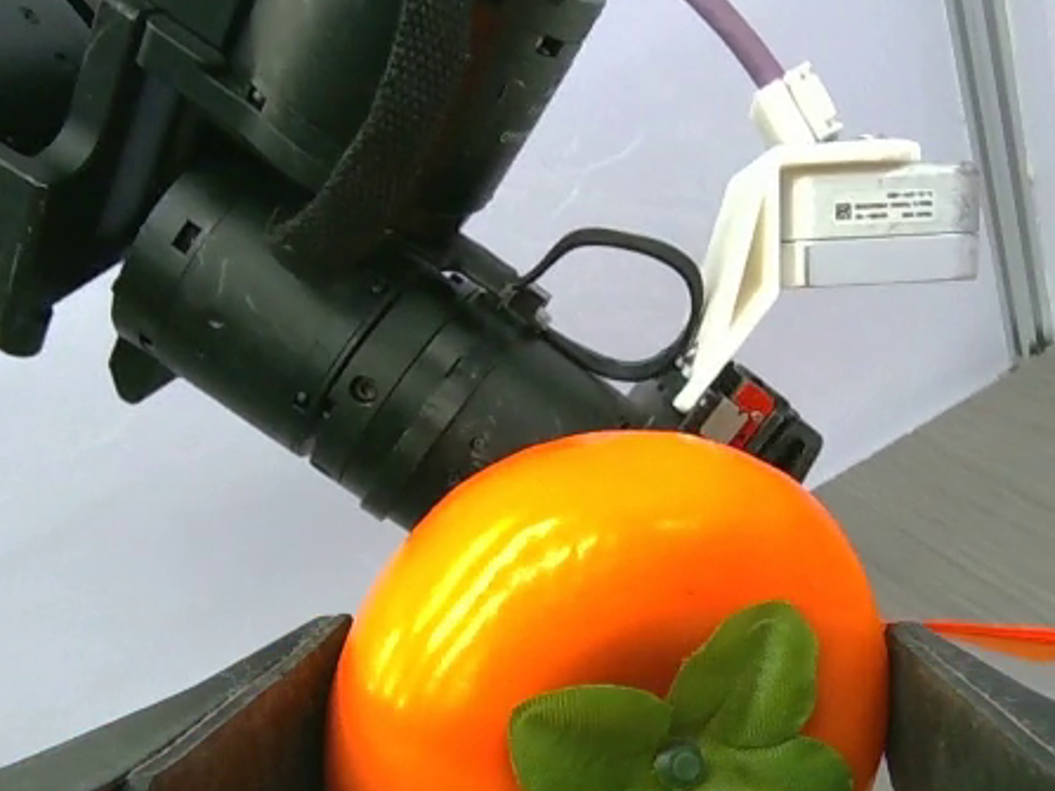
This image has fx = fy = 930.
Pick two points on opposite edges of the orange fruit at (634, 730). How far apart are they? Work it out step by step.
Real span ≈ 7.5 cm
Opposite edges: (329, 730), (883, 730)
Apparent span = 883 - 329 = 554 px
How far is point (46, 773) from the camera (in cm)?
8.5
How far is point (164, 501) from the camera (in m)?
0.654
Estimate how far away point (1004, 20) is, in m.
0.717
